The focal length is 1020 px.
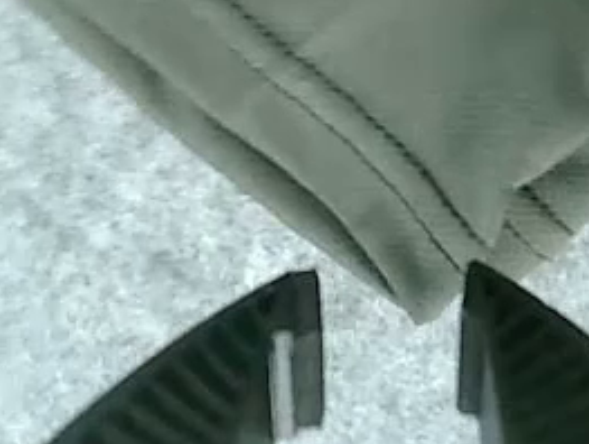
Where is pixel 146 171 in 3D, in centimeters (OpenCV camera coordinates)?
(-2.7, -0.9, 18.6)

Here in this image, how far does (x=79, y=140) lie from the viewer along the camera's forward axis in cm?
18.3

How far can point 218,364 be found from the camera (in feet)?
0.38

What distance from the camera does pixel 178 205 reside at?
0.19 metres

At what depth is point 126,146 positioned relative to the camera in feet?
0.60

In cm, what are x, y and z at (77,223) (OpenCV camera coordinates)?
(-4.0, 0.0, 19.2)

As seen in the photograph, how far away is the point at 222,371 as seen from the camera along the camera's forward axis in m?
0.12

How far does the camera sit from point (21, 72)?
176mm

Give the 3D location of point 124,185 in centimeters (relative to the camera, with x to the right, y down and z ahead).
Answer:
(-3.1, -0.7, 18.8)

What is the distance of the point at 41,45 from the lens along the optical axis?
0.17 metres

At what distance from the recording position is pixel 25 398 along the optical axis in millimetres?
211

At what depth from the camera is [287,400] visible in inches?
4.79
